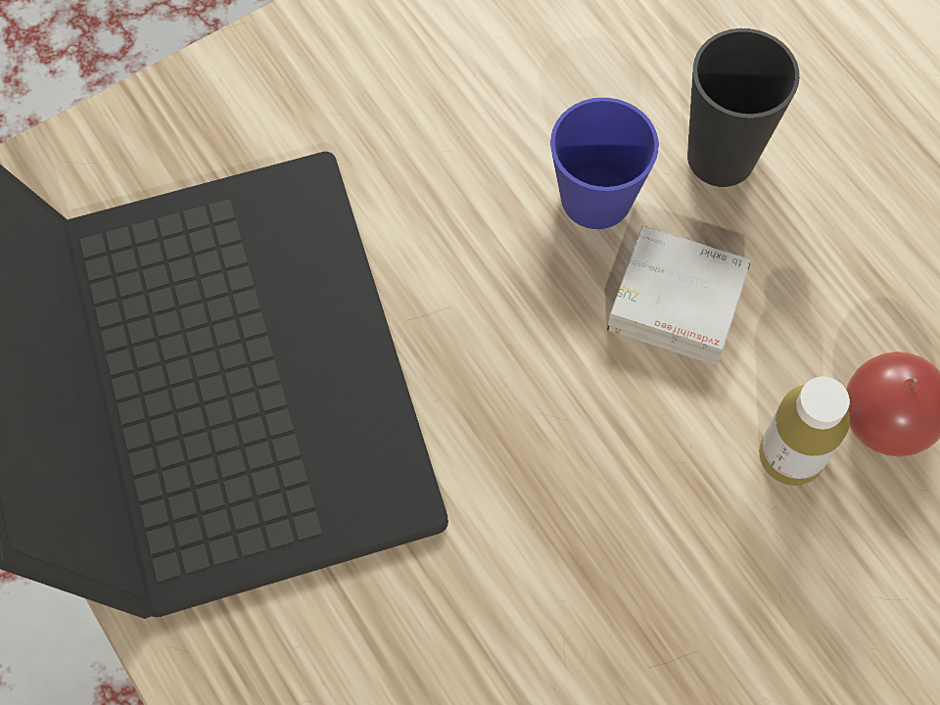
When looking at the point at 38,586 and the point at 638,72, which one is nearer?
the point at 638,72

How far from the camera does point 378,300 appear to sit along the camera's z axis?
1027mm

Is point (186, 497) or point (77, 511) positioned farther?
point (186, 497)

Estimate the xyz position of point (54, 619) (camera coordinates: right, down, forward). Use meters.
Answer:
(-0.478, 0.307, 1.674)

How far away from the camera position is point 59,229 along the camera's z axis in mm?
1030

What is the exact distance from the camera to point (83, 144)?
109.2cm

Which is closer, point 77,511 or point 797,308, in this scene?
point 77,511

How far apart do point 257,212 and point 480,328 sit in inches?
7.24

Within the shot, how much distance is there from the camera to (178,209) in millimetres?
1056

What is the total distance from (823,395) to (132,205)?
0.508 m

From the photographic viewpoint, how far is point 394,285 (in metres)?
1.044

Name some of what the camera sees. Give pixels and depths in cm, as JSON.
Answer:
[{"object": "cup", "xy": [602, 159], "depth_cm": 106.7}, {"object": "laptop", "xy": [200, 393], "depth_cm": 99.9}]

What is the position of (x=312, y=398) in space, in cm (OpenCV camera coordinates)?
(-10.8, 3.1, 99.7)

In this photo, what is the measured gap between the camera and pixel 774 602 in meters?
0.951

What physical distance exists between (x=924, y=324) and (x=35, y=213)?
625 millimetres

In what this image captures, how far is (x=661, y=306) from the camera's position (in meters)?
1.005

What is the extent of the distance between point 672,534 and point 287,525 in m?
0.256

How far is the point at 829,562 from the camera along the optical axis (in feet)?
3.153
